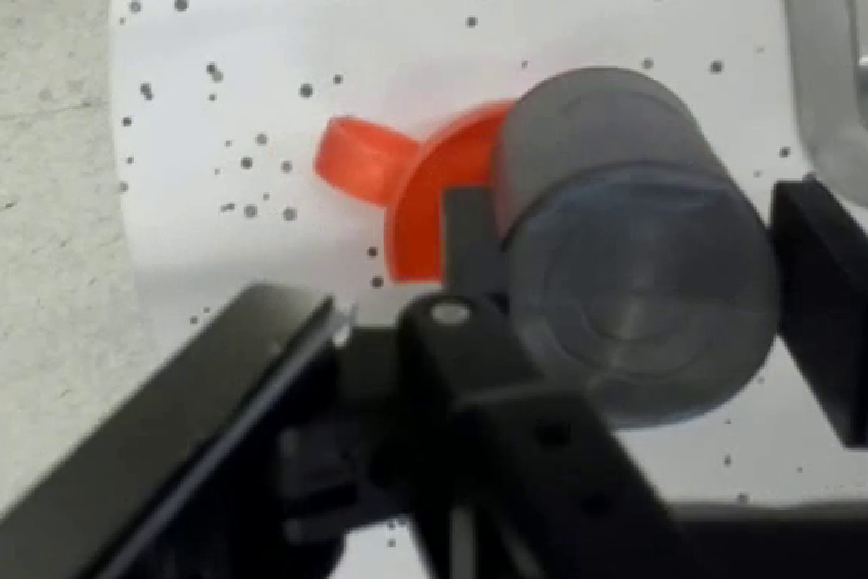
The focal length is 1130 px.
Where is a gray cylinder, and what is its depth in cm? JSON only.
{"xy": [638, 246], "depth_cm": 15.1}
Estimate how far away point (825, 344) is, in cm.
14.2
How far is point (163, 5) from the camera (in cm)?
26.0
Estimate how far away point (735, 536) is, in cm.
8.8
